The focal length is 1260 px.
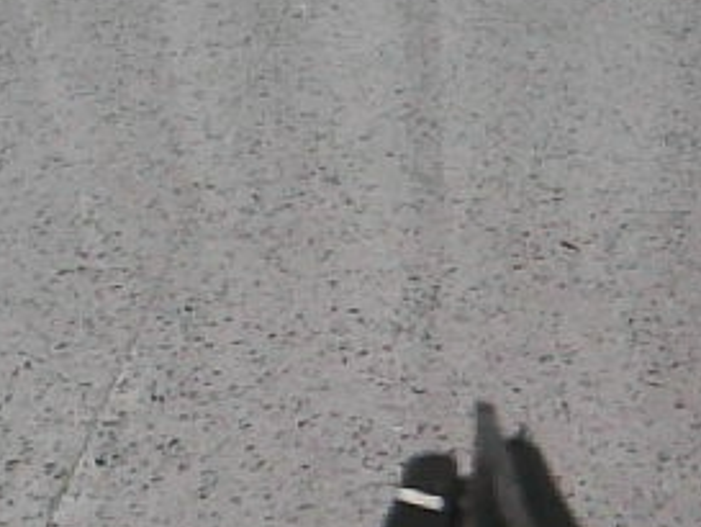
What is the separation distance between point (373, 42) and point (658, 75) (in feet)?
0.372

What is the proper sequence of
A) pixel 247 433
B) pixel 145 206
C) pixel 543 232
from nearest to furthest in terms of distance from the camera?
pixel 247 433 → pixel 543 232 → pixel 145 206

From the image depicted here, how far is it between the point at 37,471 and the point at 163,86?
0.192 m

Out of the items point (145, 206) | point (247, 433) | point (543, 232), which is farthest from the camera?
point (145, 206)

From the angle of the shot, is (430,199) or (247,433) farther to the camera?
(430,199)

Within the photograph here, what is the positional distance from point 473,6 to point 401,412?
0.772 feet

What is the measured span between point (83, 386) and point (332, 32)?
0.208 meters

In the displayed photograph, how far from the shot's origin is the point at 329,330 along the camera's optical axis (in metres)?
0.367

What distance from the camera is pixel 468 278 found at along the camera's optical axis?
1.245 ft

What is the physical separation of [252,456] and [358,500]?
3.2cm

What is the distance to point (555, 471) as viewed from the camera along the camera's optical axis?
0.319m

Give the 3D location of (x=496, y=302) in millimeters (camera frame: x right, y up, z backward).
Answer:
(43, -11, -370)

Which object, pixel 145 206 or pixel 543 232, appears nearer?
pixel 543 232

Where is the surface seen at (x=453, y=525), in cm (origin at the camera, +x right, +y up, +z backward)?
(0.8, -2.0, -9.7)

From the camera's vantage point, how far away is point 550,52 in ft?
1.588

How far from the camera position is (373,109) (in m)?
0.460

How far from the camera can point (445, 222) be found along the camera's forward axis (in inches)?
15.89

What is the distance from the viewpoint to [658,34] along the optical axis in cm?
49.2

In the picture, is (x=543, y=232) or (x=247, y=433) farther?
(x=543, y=232)

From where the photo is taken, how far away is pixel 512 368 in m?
0.349

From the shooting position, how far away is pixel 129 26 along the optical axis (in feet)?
1.715

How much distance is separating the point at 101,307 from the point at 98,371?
2.8 centimetres

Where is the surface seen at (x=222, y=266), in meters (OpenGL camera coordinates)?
(-0.039, -0.001, -0.394)
